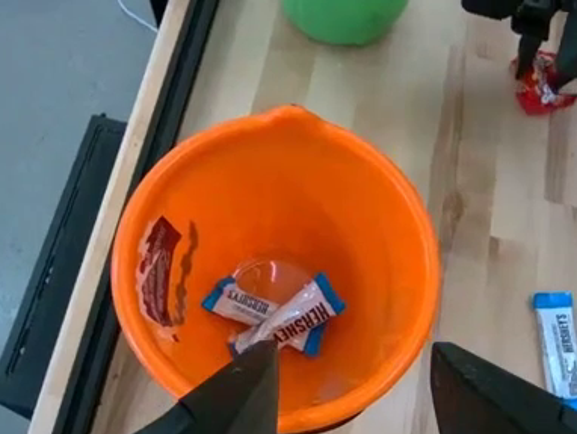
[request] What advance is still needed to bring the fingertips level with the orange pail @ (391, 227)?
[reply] Around 18.1 centimetres.
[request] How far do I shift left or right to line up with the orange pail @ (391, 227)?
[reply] 3.5 centimetres right.
